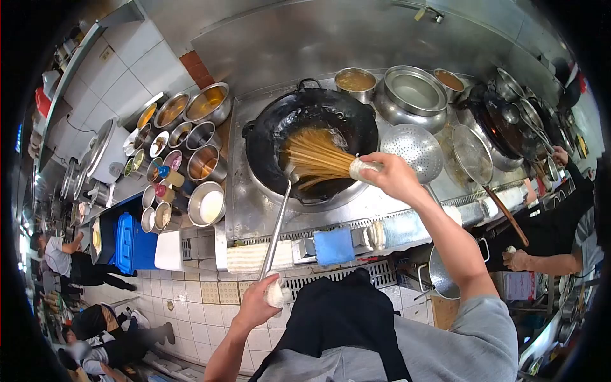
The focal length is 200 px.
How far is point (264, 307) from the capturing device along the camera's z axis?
38.9 cm

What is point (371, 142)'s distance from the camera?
59.2 cm

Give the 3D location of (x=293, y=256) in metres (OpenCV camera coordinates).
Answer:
(-0.058, 0.176, 0.603)

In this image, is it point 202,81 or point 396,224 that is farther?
point 202,81

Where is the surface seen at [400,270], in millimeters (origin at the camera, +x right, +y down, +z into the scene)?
(461, 359, 892)

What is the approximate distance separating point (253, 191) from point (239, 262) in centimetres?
30.2

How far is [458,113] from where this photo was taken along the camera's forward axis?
739mm

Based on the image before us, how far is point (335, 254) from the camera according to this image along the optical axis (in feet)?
1.890

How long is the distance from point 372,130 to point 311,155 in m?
0.261

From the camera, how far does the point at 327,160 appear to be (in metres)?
0.453

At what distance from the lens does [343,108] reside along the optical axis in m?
0.686

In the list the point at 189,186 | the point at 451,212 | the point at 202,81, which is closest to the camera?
the point at 451,212

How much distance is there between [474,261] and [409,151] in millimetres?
566

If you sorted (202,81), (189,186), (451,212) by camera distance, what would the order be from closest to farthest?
(451,212)
(189,186)
(202,81)

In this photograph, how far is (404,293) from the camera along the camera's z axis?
1.203 m

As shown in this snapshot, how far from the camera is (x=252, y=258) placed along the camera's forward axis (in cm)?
62.5

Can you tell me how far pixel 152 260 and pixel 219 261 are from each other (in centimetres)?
100.3

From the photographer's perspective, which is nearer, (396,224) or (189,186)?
(396,224)

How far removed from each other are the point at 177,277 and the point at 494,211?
2404 mm

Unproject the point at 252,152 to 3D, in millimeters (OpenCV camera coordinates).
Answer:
(-217, -179, 676)

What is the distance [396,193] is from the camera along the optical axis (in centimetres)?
31.7

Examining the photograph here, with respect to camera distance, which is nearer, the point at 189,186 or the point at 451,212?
the point at 451,212

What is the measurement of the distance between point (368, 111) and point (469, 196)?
56.8 cm
